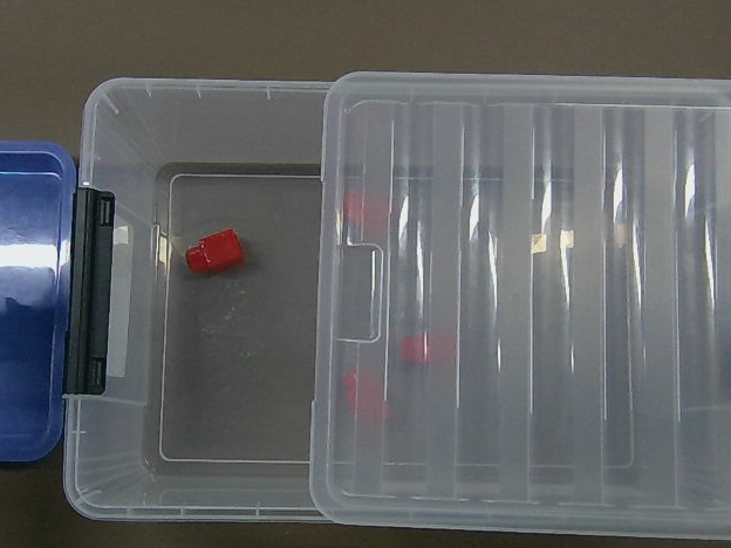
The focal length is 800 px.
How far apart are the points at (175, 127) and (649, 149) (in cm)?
48.9
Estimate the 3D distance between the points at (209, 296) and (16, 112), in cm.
29.7
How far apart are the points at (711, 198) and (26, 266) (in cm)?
67.5
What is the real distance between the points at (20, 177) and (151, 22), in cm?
22.4
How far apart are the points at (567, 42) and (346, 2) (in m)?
0.250
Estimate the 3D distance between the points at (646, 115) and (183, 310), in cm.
49.0
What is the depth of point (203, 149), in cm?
87.9
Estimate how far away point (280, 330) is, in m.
0.850
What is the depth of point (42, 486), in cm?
83.8
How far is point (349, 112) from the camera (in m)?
0.703
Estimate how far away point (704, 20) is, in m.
0.889
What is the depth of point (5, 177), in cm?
87.0
